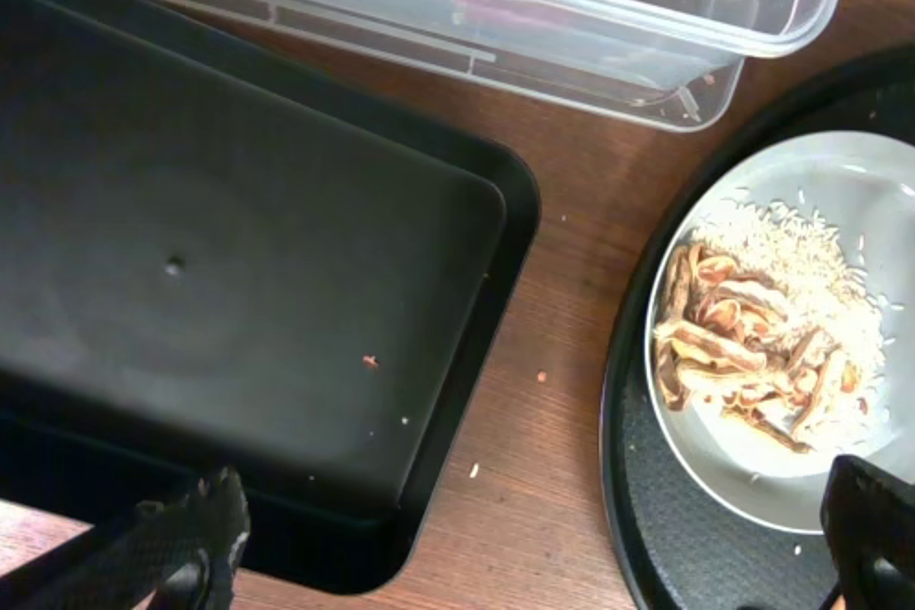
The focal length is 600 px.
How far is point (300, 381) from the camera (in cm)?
26.4
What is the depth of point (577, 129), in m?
0.276
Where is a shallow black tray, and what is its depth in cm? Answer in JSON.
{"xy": [230, 226], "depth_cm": 25.6}
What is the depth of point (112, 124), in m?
0.247
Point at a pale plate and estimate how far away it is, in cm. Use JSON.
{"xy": [882, 190], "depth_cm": 28.8}
